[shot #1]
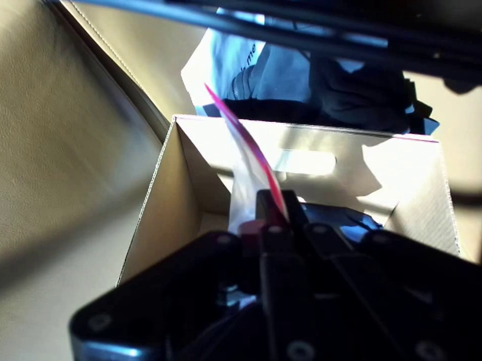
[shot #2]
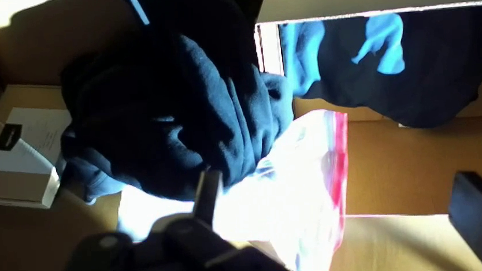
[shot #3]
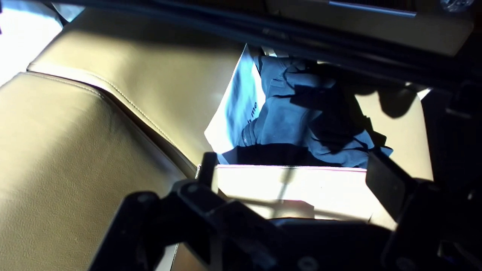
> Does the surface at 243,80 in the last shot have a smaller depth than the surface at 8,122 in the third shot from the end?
No
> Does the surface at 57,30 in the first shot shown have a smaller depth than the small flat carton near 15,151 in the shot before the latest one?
Yes
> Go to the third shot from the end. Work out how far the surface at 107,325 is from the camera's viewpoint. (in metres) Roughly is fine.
0.08
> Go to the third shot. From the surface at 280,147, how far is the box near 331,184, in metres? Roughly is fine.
0.13
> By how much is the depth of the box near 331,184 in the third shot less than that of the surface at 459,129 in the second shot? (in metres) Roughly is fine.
0.31
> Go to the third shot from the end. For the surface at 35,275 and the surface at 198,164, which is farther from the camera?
surface at 198,164
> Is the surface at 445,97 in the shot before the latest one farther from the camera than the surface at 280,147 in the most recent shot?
Yes
